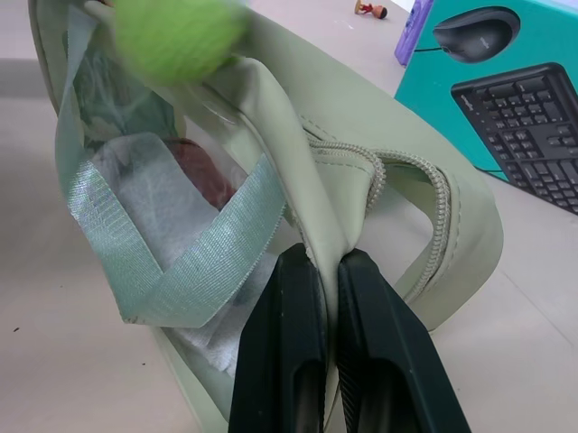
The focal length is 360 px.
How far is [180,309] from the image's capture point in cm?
11.6

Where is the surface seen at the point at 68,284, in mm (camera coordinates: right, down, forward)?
(-136, 43, 222)

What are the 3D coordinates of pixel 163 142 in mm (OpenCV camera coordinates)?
(-64, -39, 187)

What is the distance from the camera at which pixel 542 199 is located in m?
0.377

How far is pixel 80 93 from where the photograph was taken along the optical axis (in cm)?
15.9

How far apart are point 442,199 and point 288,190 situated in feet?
0.127

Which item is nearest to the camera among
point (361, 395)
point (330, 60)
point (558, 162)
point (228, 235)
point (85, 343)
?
point (361, 395)

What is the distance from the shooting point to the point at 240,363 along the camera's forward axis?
62 millimetres

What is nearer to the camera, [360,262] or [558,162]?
[360,262]

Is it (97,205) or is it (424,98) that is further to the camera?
(424,98)

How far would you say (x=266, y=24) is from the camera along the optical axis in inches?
5.04

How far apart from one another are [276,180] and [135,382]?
0.160m

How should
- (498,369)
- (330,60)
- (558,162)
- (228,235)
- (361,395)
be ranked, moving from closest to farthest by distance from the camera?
1. (361,395)
2. (228,235)
3. (330,60)
4. (498,369)
5. (558,162)

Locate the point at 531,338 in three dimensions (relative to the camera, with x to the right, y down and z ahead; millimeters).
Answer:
(180, 89, 258)

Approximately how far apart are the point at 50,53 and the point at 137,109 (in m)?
0.047

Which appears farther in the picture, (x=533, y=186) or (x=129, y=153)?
(x=533, y=186)

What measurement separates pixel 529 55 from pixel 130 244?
0.366m

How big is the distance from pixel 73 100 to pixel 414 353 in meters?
0.170

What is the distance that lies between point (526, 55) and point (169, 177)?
333 mm

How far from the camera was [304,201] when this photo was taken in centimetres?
8.4

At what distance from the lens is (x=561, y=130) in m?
0.335

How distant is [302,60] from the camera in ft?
0.417

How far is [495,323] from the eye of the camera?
262mm
